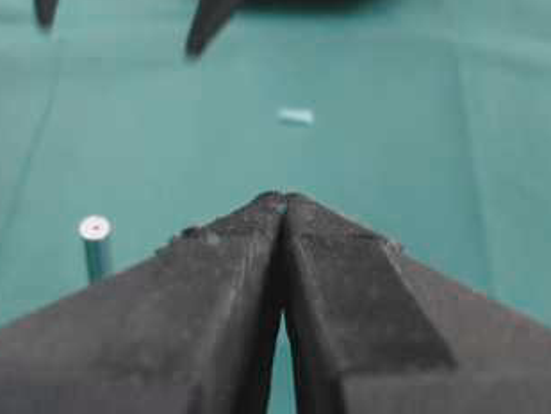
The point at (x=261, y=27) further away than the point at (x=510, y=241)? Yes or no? Yes.
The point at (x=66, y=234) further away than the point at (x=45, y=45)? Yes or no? No.
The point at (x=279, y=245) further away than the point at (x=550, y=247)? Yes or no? No.
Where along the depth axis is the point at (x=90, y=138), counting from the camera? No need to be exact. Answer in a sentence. The distance between the camera and the point at (x=90, y=138) comes out to 24 in.
